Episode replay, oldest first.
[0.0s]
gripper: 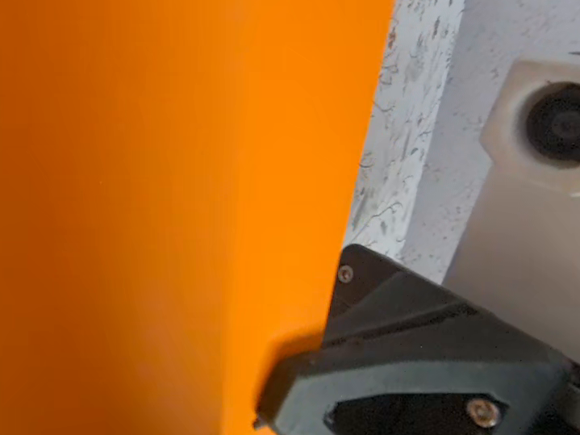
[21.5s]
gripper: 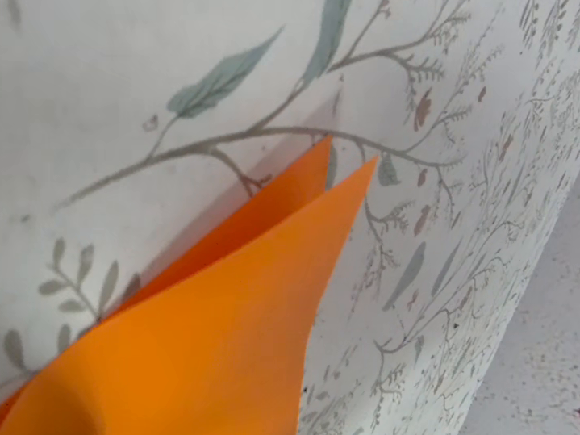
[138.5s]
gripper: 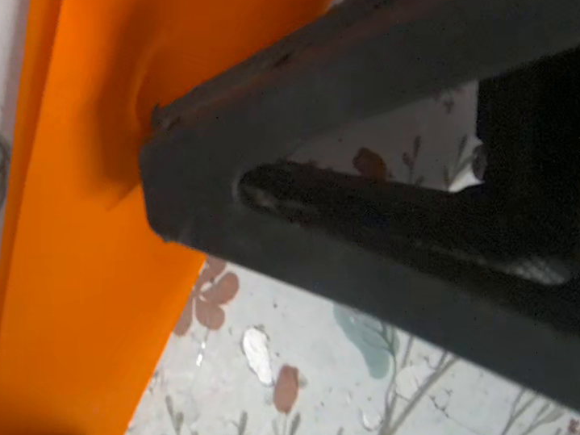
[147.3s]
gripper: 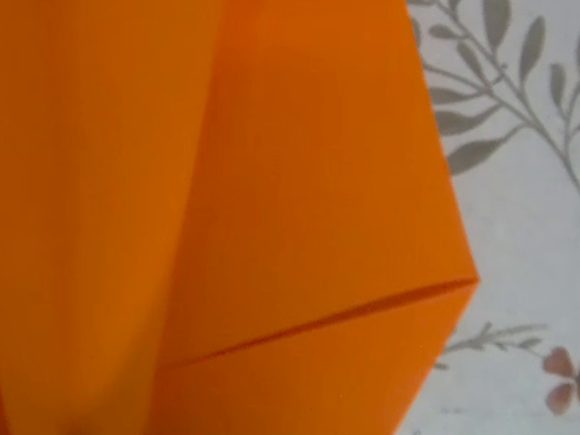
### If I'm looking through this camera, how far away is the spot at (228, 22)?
I'd estimate 9cm.

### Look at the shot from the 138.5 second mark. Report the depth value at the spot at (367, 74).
7cm, roughly.

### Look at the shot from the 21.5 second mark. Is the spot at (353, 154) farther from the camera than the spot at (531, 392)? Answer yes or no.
no

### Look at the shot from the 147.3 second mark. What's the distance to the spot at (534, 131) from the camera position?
Its depth is about 11cm.

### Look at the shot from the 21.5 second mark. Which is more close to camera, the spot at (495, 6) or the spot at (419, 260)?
Closer: the spot at (495, 6)

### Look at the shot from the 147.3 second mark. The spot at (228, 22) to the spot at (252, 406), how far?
6cm or so.

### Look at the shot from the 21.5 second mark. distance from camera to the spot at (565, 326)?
It's about 71cm away.

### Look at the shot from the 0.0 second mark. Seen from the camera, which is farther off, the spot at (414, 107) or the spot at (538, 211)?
Looks like the spot at (414, 107).

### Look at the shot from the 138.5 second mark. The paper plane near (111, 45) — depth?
Maybe 9cm.

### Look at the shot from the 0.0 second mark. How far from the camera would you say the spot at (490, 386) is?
Depth: 17cm.

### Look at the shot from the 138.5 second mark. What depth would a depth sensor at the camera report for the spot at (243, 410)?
About 12cm from the camera.

